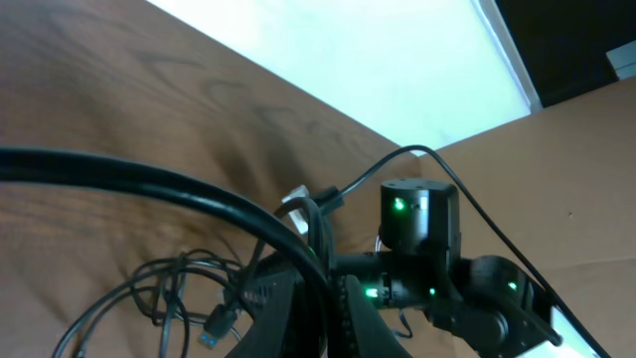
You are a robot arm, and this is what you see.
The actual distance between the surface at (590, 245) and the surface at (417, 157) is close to 525 millimeters.
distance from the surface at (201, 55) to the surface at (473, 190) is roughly 829 millimeters
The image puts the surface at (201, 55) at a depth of 520 millimeters.
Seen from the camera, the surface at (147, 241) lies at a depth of 379 millimeters.
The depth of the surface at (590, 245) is 763 millimeters.
